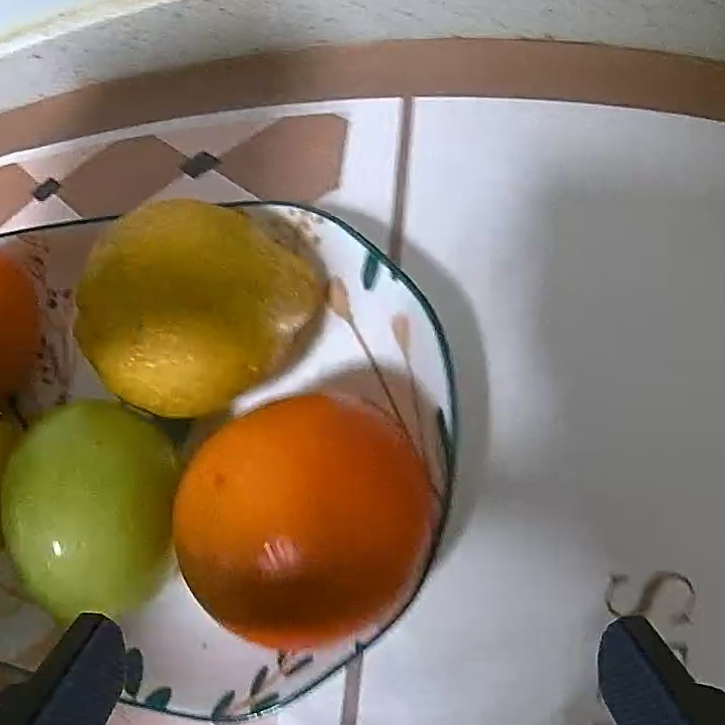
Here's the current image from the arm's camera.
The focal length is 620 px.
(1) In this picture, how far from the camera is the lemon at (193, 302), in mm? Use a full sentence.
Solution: Relative to the camera, the lemon at (193, 302) sits at a depth of 144 millimeters.
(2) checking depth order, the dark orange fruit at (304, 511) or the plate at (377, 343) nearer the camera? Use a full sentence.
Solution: Measured from the camera, the closer of the dark orange fruit at (304, 511) and the plate at (377, 343) is the dark orange fruit.
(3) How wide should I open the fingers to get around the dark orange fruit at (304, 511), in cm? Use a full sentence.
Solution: The dark orange fruit at (304, 511) has a width of 6.1 centimeters.
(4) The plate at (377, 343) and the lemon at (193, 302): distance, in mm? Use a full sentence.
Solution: The lemon at (193, 302) lies at a distance from the plate at (377, 343) of about 57 millimeters.
